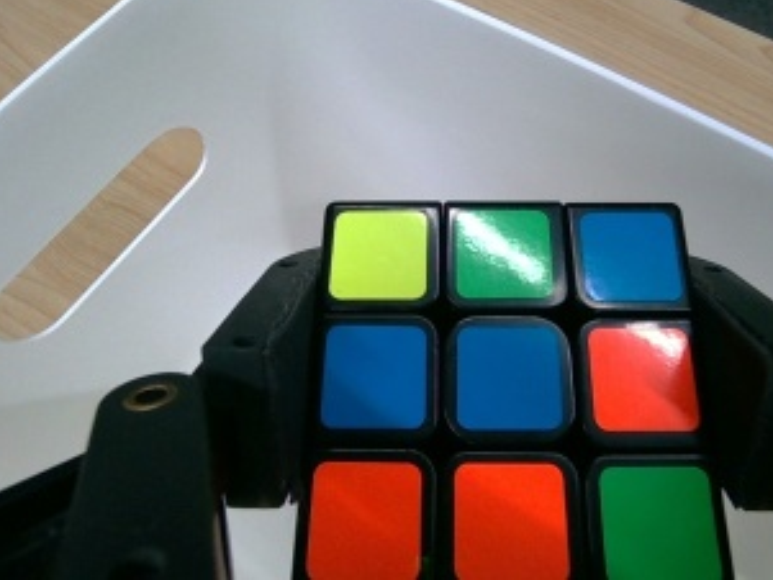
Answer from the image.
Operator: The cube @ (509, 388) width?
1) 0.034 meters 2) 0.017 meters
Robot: 2
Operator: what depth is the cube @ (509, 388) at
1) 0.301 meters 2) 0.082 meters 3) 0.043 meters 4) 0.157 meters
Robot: 2
